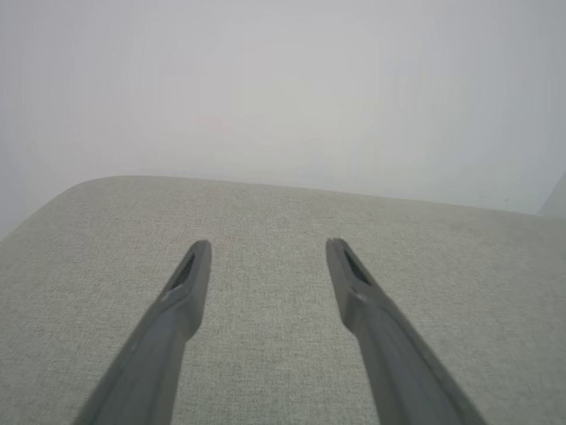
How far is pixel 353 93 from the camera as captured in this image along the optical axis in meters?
0.549

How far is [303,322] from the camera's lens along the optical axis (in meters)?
0.239

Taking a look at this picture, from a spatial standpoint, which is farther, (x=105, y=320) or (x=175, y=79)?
(x=175, y=79)

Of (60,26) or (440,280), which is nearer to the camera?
(440,280)

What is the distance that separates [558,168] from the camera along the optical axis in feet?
2.287

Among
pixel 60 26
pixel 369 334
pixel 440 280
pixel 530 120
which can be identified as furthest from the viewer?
pixel 530 120

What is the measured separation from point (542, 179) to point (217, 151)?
30.88 inches

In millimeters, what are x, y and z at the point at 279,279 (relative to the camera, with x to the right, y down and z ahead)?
(-6, 64, 277)

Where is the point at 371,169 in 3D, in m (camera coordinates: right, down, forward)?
(0.191, -0.095, 0.645)

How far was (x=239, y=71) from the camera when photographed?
0.506m

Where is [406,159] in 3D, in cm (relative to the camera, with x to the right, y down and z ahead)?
(26.8, -11.7, 64.1)

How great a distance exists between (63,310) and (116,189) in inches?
9.07

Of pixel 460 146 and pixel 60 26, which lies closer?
pixel 60 26

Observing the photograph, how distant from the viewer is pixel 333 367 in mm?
212

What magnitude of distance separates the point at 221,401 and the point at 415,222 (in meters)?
0.316

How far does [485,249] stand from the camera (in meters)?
0.349

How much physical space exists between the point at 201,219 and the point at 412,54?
47.6cm

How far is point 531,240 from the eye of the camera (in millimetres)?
376

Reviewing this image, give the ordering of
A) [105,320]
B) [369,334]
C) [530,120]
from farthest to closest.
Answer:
[530,120]
[105,320]
[369,334]

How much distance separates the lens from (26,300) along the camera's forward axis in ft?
0.757

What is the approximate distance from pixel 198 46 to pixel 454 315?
52.6 centimetres

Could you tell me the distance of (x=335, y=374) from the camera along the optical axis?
0.209 meters

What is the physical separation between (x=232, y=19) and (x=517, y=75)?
0.555 m
